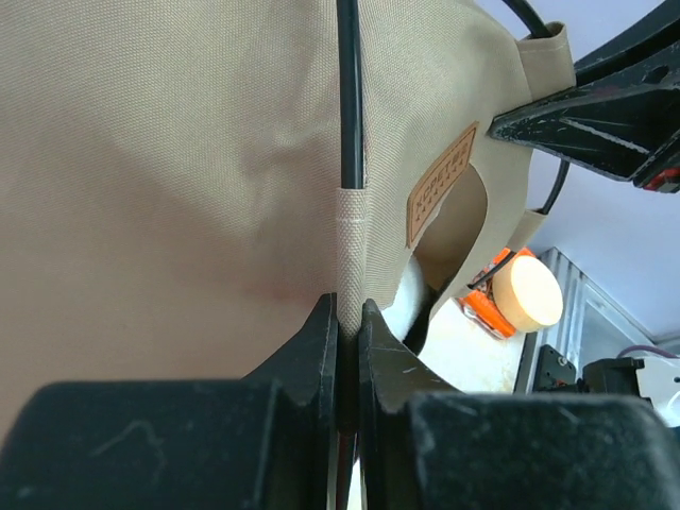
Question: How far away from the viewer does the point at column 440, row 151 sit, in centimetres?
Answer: 17.9

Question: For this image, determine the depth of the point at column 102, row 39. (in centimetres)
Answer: 12.9

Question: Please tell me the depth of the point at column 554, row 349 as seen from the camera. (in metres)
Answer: 0.643

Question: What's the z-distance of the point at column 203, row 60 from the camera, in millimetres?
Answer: 135

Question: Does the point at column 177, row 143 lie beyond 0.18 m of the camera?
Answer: no

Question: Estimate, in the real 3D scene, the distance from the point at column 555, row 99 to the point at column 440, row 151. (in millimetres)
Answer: 79

